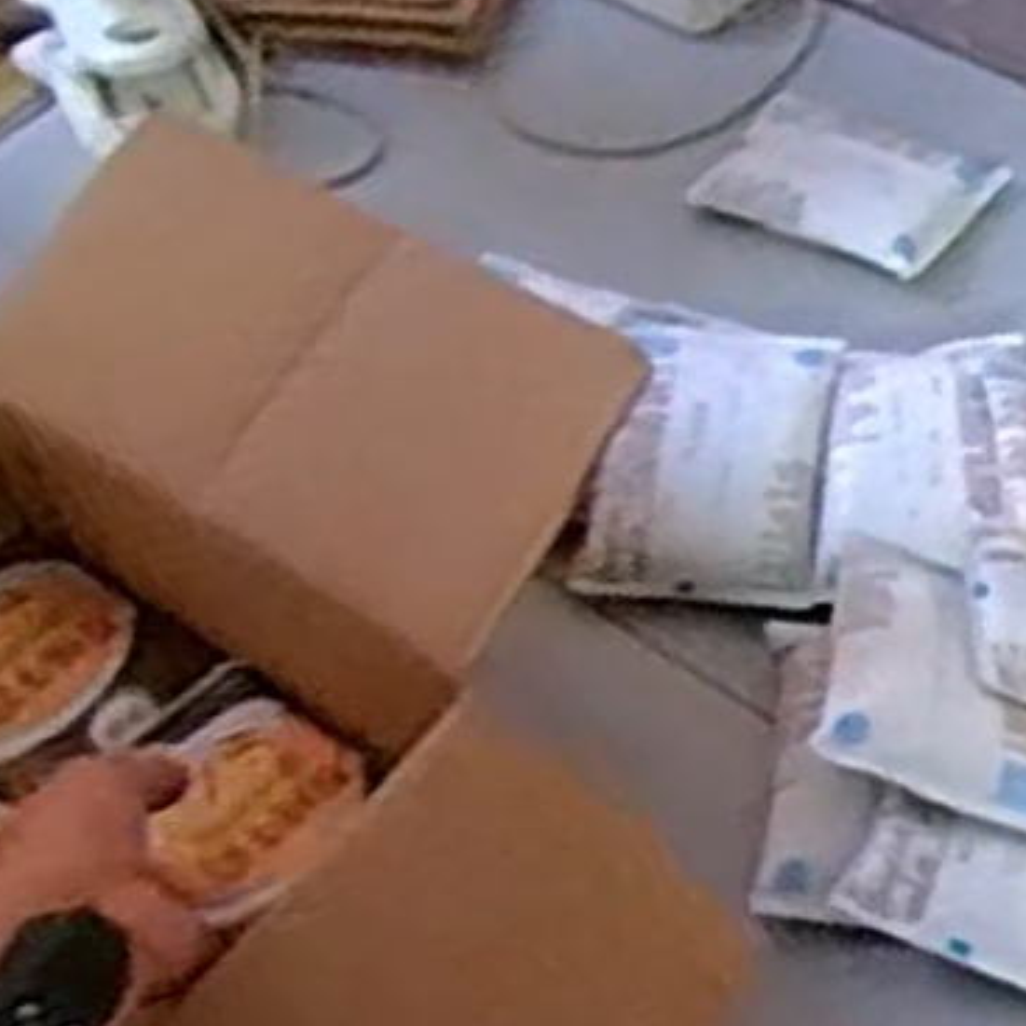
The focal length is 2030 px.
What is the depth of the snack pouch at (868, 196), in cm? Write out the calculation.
Opposite edges: (686, 199), (1010, 170)
Actual size ≈ 16.3 cm
Apparent size = √((1010 - 686)² + (199 - 170)²) = 325 px
Distance = focal length × actual size / apparent size = 2030 × 16.3 / 325 = 101.8 cm
